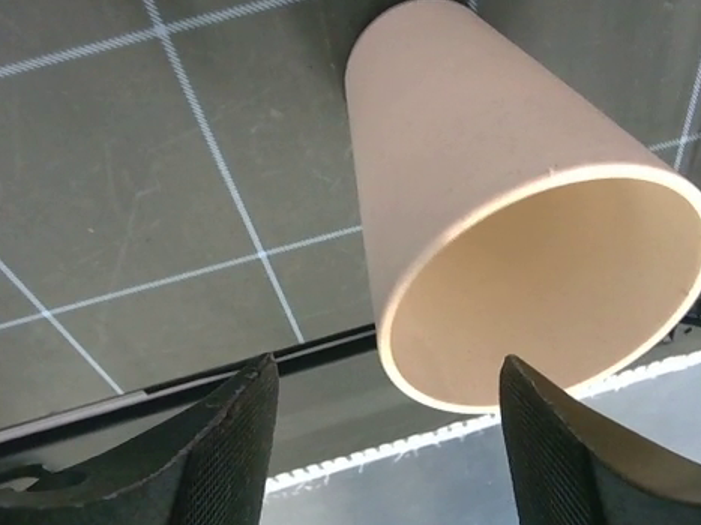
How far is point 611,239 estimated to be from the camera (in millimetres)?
168

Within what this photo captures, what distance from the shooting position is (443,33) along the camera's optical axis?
182mm

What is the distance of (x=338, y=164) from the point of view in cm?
25.7

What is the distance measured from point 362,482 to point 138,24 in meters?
0.36

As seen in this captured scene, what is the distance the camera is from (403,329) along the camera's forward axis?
0.16 metres

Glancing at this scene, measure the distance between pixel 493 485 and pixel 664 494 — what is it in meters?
0.49

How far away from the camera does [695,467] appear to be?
3.01 inches

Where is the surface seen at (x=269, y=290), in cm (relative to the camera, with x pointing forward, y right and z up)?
(30.1, -4.0, -1.4)

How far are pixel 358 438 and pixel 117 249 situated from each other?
219 millimetres

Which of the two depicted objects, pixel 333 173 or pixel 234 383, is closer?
pixel 234 383

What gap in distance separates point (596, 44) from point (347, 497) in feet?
1.24

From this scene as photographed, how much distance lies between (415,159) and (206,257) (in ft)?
0.54

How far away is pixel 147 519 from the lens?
69mm

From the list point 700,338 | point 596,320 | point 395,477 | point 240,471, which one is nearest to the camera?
point 240,471

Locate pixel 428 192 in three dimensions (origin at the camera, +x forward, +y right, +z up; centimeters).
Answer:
(12.9, 1.7, 1.5)

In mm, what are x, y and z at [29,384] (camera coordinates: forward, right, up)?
(318, -168, -65)

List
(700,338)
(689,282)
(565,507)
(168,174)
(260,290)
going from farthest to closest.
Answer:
(700,338) > (260,290) > (168,174) > (689,282) > (565,507)

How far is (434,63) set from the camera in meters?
0.17

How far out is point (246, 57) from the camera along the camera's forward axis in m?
0.22

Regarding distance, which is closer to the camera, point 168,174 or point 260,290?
point 168,174

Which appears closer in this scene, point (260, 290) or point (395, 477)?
point (260, 290)

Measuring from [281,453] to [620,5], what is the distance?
0.33 meters

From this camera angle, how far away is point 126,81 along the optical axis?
8.62 inches
